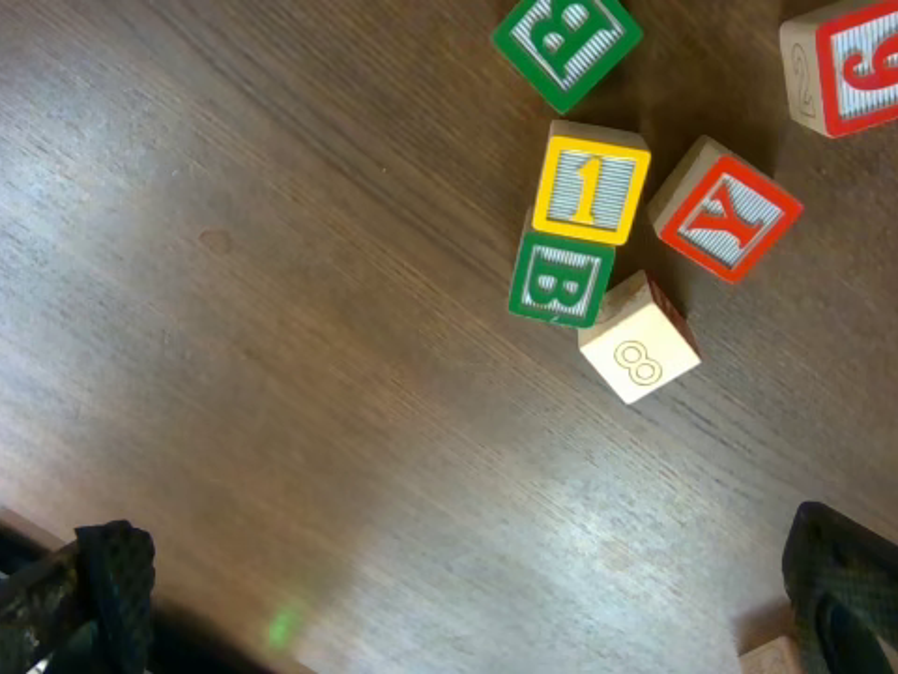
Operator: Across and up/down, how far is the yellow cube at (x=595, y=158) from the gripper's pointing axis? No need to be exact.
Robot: Right 4 centimeters, up 4 centimeters
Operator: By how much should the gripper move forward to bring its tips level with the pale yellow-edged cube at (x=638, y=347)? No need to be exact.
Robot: 11 centimeters
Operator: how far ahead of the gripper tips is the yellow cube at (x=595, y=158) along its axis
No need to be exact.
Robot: 11 centimeters
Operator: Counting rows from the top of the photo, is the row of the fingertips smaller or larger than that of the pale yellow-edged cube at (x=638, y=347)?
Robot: Larger
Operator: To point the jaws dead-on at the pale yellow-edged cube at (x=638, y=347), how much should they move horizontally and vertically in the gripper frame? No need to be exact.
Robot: Right 6 centimeters, down 2 centimeters
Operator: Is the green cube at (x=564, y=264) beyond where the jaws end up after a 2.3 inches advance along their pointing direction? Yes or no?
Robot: Yes
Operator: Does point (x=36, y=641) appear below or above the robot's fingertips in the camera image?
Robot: Below
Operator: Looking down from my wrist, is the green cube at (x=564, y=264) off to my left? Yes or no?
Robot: No
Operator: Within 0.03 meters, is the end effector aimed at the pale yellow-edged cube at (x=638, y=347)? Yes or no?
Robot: No
